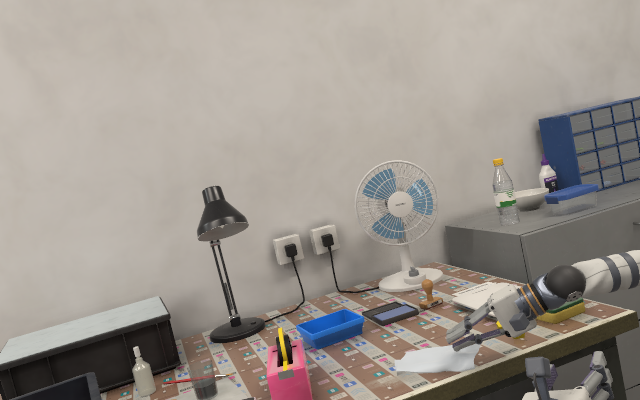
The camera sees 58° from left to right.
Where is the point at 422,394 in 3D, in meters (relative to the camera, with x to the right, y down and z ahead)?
(0.193, 0.366, 1.090)

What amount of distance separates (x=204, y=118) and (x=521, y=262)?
1.078m

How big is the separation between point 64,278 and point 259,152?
71.3 centimetres

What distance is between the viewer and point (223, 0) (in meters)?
1.871

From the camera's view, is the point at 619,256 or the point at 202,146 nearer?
the point at 619,256

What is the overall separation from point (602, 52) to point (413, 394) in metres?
1.843

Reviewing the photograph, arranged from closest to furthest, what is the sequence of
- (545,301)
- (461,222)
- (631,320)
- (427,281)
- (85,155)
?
(545,301) → (631,320) → (427,281) → (85,155) → (461,222)

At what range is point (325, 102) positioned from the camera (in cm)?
198.3

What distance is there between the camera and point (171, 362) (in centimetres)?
153.4

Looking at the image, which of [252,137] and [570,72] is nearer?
[252,137]

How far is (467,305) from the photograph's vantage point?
4.823ft

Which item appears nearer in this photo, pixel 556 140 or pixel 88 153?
pixel 88 153

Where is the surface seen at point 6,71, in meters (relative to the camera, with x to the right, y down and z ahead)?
(-0.912, -0.374, 1.686)

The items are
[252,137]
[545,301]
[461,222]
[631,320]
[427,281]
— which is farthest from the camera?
[461,222]

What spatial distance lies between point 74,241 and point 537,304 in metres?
1.331

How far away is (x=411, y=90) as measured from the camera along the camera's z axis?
2.081 m

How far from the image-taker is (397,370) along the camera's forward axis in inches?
45.59

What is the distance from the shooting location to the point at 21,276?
1709 mm

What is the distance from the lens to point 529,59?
2230 mm

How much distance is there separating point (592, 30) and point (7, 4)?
2098mm

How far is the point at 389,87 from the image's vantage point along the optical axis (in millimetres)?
2054

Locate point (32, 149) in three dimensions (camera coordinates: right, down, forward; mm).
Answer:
(-848, -149, 1711)

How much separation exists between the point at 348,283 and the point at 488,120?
0.812m
